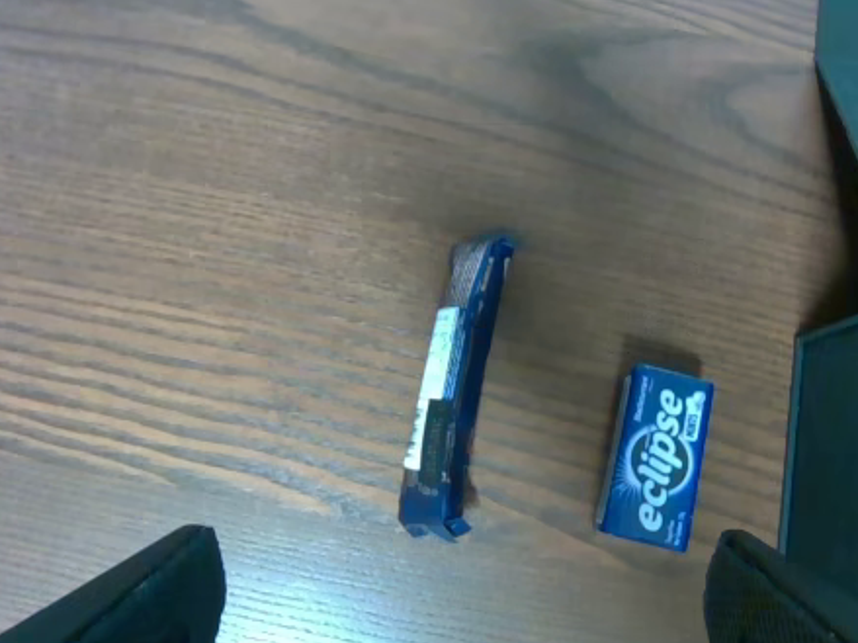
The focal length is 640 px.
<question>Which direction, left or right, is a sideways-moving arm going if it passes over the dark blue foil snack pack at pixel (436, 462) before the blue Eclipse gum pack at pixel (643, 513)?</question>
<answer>Right</answer>
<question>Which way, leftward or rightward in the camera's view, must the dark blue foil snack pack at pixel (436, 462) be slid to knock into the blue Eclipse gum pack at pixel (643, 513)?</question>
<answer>Rightward</answer>
